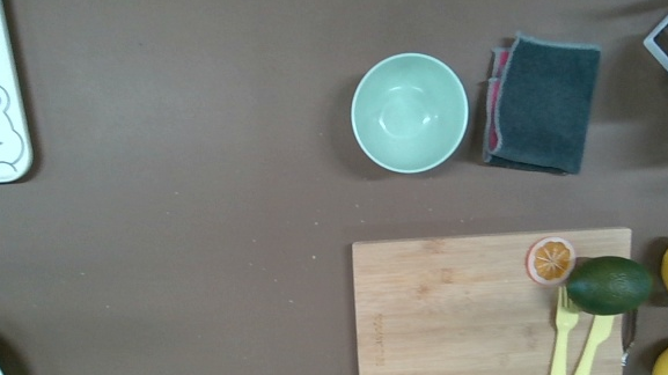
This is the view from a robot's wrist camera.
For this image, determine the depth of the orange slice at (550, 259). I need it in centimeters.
Roughly 52.4cm from the viewpoint.
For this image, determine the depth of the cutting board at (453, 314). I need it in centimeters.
About 54.1cm.
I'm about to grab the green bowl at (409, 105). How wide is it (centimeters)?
Roughly 11.9cm.
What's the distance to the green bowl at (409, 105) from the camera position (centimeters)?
It's roughly 49.6cm from the lens.
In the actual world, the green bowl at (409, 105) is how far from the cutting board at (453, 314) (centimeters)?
~25.0cm
